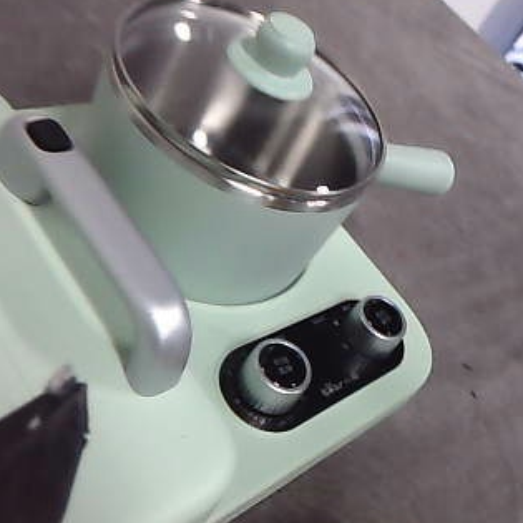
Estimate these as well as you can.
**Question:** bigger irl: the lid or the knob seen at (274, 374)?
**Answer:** lid

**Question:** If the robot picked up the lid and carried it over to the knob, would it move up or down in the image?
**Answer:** down

